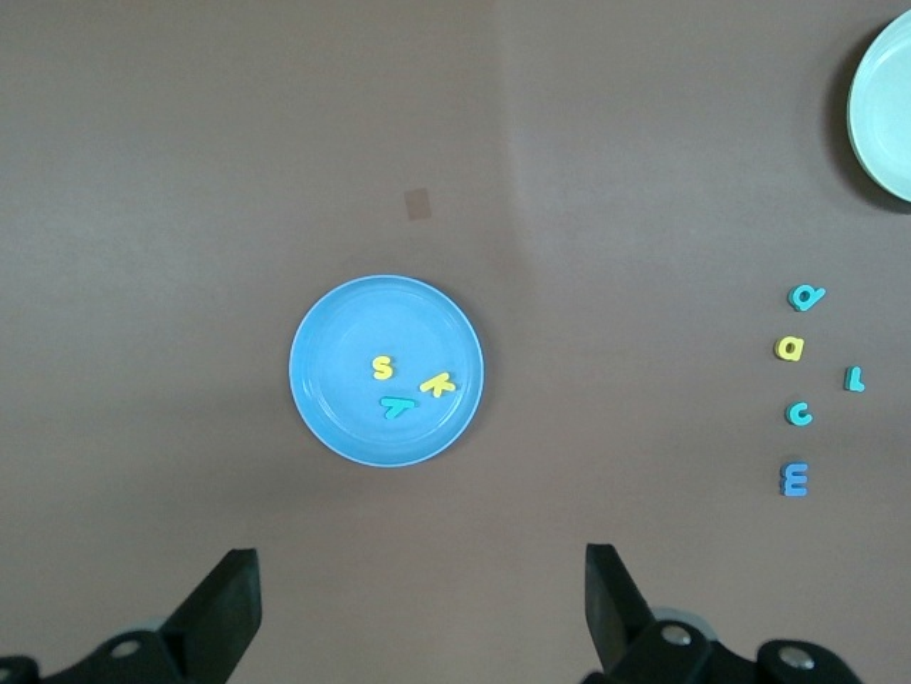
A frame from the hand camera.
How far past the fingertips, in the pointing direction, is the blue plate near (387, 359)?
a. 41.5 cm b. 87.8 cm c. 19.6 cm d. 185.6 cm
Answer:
a
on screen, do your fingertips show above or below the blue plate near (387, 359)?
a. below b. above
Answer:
a
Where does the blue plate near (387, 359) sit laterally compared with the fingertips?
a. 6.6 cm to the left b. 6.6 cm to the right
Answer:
a
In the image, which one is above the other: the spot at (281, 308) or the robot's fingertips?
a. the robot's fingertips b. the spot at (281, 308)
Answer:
b
